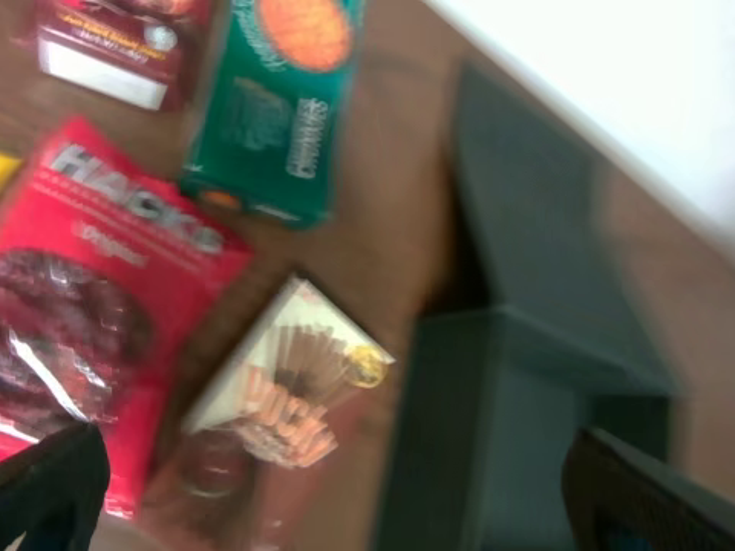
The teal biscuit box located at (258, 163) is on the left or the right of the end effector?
Hmm, left.
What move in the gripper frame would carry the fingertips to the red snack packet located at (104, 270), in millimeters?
You'd move 102 mm to the left, 25 mm down and 133 mm forward.
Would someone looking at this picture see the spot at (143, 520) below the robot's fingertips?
Yes.
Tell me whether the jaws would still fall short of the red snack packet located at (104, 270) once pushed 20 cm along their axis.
No.
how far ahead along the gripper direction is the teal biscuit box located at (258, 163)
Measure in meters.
Approx. 0.189 m.
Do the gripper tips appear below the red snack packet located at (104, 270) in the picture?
Yes.
